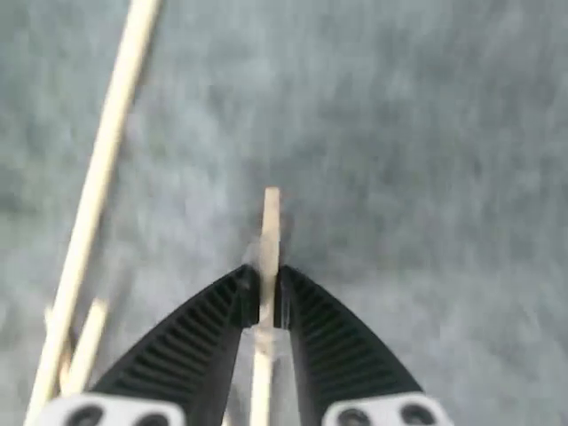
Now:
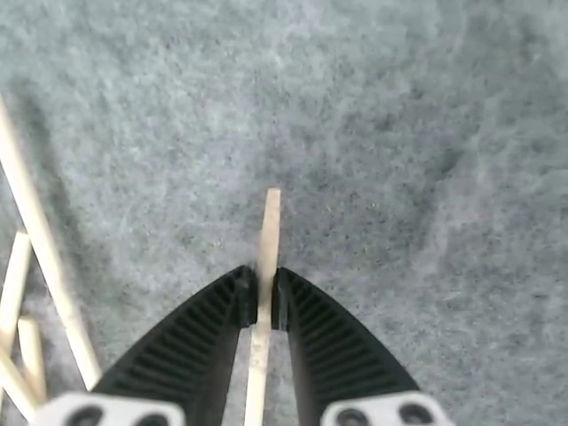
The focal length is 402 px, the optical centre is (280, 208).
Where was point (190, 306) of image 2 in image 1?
on the gripper
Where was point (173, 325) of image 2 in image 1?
on the gripper
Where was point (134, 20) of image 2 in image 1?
hidden
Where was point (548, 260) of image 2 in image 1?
out of view
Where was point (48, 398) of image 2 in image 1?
out of view
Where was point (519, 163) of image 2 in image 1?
out of view
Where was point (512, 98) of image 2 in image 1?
out of view
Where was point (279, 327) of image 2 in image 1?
on the gripper
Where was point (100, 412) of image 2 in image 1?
on the gripper
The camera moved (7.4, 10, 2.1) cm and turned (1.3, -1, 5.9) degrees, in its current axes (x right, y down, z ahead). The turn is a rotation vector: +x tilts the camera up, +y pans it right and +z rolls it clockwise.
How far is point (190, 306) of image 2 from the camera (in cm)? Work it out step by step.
Same point in image 1: it moves with the camera, so can't triangulate
Estimated depth ≈ 10.5 cm
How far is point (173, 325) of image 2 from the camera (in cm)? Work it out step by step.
Same point in image 1: it moves with the camera, so can't triangulate
Estimated depth ≈ 9.8 cm
